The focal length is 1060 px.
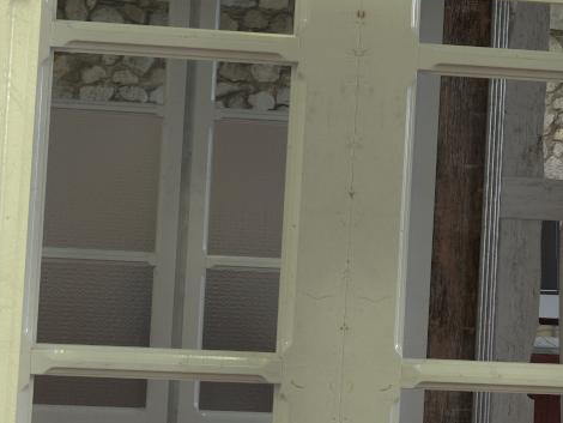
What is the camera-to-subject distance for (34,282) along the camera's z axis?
4.64ft

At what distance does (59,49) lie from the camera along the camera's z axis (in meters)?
1.40

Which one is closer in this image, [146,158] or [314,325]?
[314,325]

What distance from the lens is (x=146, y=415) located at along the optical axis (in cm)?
299

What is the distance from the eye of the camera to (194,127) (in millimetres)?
2938

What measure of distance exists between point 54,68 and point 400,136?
5.29 ft

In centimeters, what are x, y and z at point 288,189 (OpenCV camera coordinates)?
(1, -3, 148)

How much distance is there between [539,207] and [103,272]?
1.26m

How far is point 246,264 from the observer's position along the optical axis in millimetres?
3001

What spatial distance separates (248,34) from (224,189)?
155 cm

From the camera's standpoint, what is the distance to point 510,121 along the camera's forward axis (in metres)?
3.13

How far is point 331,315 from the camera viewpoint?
1487 millimetres

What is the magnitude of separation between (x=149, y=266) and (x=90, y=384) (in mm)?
360

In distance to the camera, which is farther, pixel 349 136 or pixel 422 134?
pixel 422 134

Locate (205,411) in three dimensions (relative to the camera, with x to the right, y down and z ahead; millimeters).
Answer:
(-215, 553, 3033)

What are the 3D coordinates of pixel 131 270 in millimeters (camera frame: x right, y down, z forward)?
(-417, 163, 2956)

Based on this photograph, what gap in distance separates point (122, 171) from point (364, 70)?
1.56m

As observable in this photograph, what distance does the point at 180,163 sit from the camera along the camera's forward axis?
116 inches

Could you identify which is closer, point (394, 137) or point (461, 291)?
point (394, 137)

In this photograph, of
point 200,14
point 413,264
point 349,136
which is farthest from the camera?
point 413,264

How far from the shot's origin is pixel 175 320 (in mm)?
3003

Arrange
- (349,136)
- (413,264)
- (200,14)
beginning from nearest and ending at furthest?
(349,136) < (200,14) < (413,264)

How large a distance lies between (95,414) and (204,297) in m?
0.43
